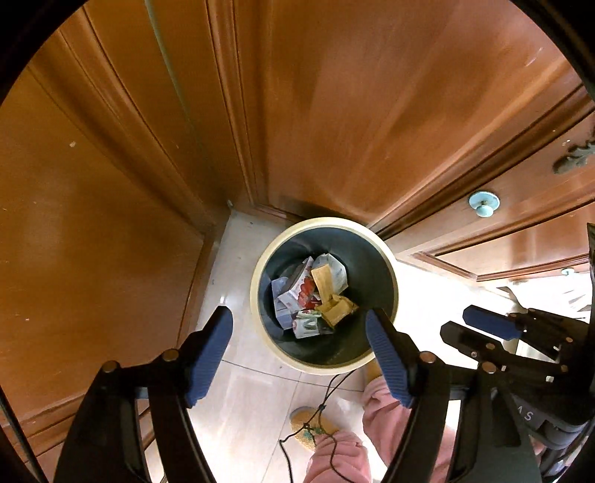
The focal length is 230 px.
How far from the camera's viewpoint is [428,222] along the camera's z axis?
29.8cm

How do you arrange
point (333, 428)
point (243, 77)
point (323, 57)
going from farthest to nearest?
point (333, 428) > point (243, 77) > point (323, 57)

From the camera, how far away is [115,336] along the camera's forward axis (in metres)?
0.176

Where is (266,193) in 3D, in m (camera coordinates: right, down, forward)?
(-0.054, -0.106, 0.399)

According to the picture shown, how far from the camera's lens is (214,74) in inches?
6.00

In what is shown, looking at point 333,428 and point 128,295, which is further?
point 333,428

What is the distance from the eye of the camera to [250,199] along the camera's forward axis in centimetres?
44.9

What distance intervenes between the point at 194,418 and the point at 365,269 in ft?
1.972

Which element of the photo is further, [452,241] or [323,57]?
[452,241]

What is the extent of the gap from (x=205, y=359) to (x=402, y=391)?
0.077 metres

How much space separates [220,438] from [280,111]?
0.748 metres

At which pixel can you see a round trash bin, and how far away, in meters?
(387,268), 0.382 meters

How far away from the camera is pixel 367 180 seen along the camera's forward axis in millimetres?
268

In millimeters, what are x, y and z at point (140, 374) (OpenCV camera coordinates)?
(-58, 46, 62)

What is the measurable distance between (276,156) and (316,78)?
0.470ft

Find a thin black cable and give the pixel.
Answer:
(321, 407)

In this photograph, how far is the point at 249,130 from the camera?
0.785 feet

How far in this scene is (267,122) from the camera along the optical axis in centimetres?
21.8

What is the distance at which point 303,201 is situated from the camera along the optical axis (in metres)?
0.394
